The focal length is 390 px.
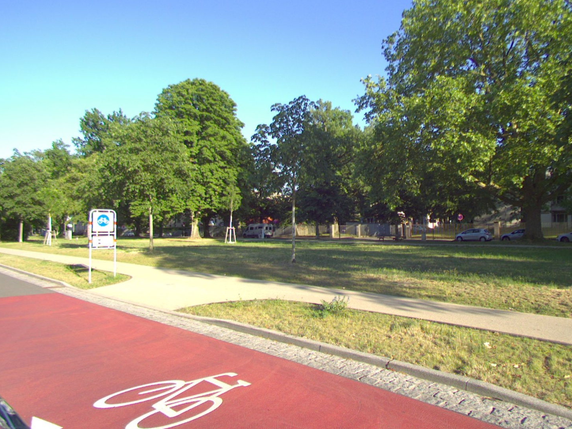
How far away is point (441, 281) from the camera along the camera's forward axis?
30.0ft

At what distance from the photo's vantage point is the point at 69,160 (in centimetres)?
7583

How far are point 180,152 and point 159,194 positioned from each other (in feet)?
8.23

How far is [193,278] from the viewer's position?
12.6 m

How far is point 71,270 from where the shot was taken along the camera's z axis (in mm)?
16216

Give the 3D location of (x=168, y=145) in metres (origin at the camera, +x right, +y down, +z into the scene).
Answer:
(-5.97, -3.46, 20.78)

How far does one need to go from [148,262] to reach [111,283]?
225 inches

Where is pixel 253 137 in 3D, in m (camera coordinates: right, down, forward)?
(-1.12, -2.69, 14.36)

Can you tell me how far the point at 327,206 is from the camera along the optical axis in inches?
1701

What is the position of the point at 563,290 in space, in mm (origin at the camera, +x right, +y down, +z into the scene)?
(5532, 1464, 7465)

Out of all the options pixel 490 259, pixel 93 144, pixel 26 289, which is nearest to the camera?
pixel 26 289

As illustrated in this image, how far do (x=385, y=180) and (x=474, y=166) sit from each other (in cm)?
687

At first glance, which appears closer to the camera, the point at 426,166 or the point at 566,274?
the point at 566,274

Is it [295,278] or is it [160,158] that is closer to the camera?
[295,278]

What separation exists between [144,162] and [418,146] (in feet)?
58.7

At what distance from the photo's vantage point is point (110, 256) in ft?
72.2

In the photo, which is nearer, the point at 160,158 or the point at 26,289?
the point at 26,289

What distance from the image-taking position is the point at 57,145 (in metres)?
74.9

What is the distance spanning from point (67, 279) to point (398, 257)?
41.1ft

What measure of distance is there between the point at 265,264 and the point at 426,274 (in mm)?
5567

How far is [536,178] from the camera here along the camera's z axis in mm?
28198

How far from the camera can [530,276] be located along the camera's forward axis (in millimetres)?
9479

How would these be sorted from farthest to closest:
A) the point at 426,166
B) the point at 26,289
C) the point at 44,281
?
the point at 426,166 > the point at 44,281 > the point at 26,289
